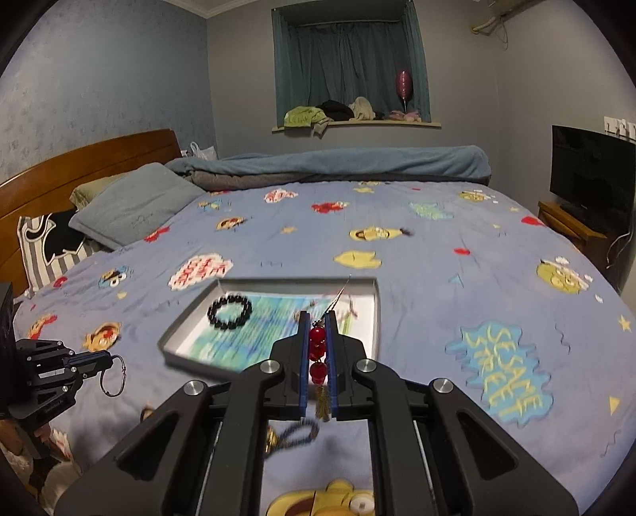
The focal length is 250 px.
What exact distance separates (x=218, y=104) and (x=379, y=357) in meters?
2.75

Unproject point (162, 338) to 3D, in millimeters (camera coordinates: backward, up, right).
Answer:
(-300, -116, -227)

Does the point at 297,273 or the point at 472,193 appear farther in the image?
the point at 472,193

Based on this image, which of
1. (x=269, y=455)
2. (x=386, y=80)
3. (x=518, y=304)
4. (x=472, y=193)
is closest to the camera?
(x=269, y=455)

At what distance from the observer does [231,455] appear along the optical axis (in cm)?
3.8

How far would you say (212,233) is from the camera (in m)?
0.75

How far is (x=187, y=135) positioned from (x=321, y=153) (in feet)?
4.76

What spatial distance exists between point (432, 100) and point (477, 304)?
7.429 feet

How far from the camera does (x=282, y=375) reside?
0.235ft

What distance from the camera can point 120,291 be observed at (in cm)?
47.7

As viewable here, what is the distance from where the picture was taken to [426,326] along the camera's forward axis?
0.30 m

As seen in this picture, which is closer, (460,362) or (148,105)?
(460,362)

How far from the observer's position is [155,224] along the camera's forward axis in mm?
846

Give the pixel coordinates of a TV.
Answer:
(592, 179)

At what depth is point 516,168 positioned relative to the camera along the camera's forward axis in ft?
4.81

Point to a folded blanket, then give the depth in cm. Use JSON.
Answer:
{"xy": [337, 163], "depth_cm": 115.9}

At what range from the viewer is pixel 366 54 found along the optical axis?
2033 mm

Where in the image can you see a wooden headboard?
(79, 163)

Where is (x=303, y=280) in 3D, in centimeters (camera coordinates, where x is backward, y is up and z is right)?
(-40.1, -3.3, -1.9)

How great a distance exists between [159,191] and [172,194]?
0.241 ft
